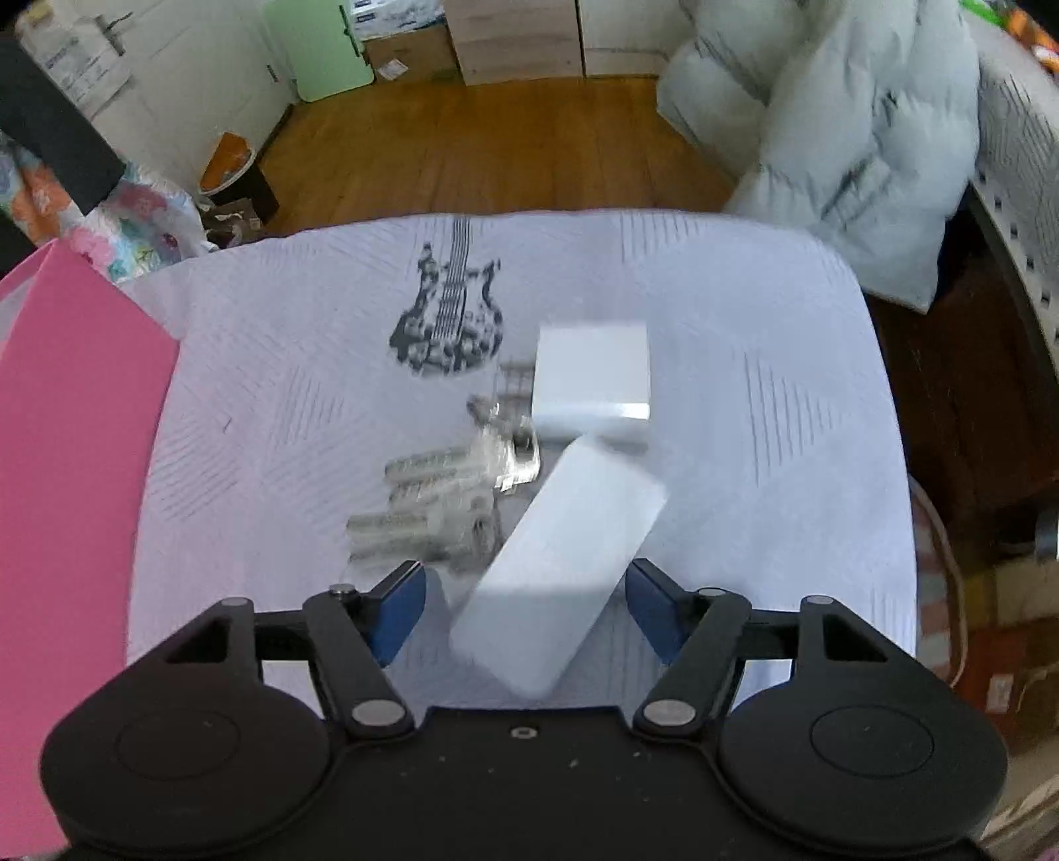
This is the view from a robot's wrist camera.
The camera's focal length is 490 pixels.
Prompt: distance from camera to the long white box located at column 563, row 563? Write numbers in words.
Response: fourteen centimetres

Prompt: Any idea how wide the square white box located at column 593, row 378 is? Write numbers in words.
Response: four centimetres

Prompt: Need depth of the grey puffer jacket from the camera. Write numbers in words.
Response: thirty-six centimetres

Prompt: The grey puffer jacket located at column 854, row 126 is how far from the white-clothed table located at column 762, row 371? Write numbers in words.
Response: forty-six centimetres

